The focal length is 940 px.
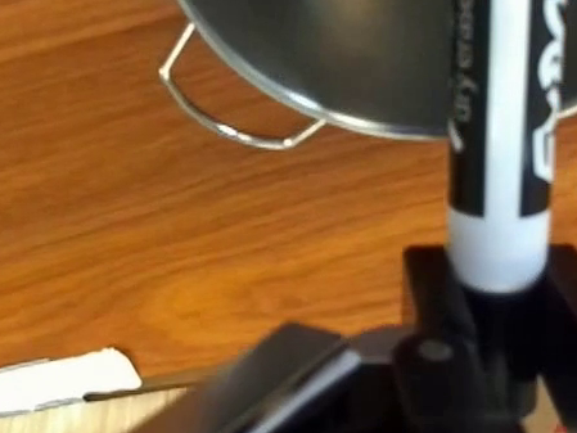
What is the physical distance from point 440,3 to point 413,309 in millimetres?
86

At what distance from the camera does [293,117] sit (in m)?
0.270

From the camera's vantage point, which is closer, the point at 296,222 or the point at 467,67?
the point at 467,67

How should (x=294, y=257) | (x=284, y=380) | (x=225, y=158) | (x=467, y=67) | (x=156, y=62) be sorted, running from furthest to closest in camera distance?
(x=294, y=257) > (x=225, y=158) > (x=156, y=62) > (x=467, y=67) > (x=284, y=380)

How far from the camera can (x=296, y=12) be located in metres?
0.188

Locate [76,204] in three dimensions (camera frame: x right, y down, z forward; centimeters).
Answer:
(-6.6, -0.4, 30.1)

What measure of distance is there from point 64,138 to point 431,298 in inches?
6.41

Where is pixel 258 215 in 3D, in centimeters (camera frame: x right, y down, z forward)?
(-0.9, 0.0, 29.9)

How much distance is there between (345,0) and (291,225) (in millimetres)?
114

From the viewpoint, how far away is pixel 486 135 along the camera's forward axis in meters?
0.139

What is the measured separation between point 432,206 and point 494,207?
149mm

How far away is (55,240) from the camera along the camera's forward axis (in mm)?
313

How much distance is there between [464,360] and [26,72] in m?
0.179

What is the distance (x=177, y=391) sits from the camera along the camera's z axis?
0.369m

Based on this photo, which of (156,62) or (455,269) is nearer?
(455,269)

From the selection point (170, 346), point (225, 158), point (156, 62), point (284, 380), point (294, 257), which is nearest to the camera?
point (284, 380)

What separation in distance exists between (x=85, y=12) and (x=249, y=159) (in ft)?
0.213

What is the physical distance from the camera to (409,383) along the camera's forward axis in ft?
0.387

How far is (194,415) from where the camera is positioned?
0.113 meters

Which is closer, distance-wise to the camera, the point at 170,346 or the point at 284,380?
the point at 284,380

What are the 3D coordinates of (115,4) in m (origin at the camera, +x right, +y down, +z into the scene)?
(-0.045, -0.055, 0.247)

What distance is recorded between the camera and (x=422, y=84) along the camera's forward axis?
7.22 inches

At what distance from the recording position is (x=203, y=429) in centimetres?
10.9
